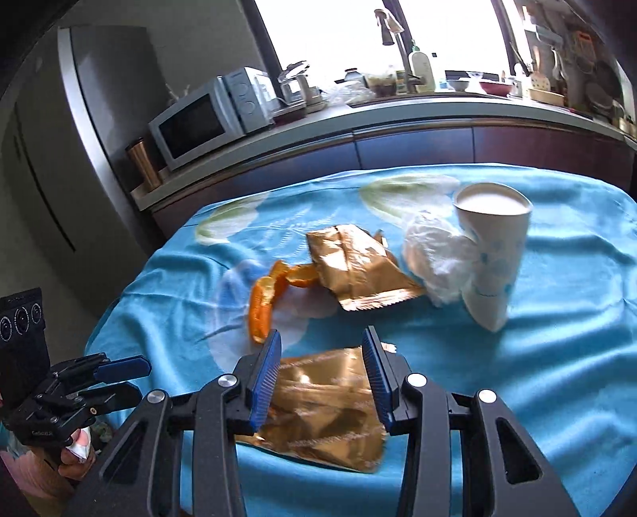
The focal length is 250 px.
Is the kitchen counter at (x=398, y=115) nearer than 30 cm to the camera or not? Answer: Nope
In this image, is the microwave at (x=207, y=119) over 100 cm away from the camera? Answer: Nope
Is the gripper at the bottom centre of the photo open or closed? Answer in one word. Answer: Open
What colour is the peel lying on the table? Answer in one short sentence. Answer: The peel is orange.
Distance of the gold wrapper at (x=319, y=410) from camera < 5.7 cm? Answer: Nope
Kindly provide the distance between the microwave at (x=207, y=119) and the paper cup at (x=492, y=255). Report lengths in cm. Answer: roughly 89.9 cm
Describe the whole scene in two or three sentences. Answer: A table in a kitchen is covered with a blue cloth and holds two shiny wrappers, a piece of peel, a crumpled white item and a paper cup. Black gripper jaws reach in from the bottom, and part of another black device and a person's hand are at the left. Behind the table are a fridge and a curved counter with a microwave, a tap and various kitchen items under a bright window.
